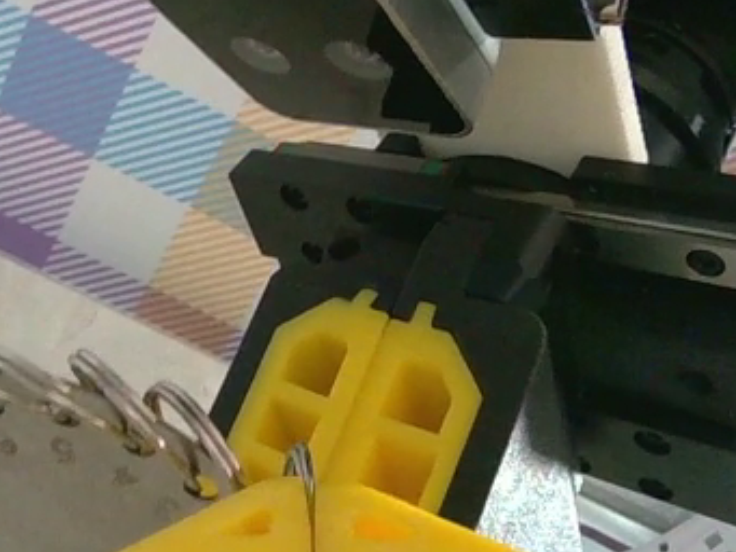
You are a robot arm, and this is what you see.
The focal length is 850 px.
What's the range from the camera to the spot at pixel 478,123, in centimetres? 15.4 cm or so.
What's the range from the camera to the spot at pixel 294,31, in centimetres? 11.4 cm or so.
What's the range from the camera to the spot at pixel 547,525, in centimetres? 14.4 cm or so.
What's the range from the camera to the spot at pixel 98,162, in centimetres? 68.0 cm or so.
What's the range from the camera to the spot at pixel 178,326, in centimetres? 76.0 cm or so.
What's the range from the camera to the spot at pixel 529,305, in centimetres? 13.6 cm or so.
Can you estimate how far the spot at pixel 529,305 is from the spot at pixel 294,31, in centimetres? Roughly 5.7 cm in a straight line.
From the camera, how far is the spot at pixel 309,199, in centimetres? Roughly 16.4 cm.
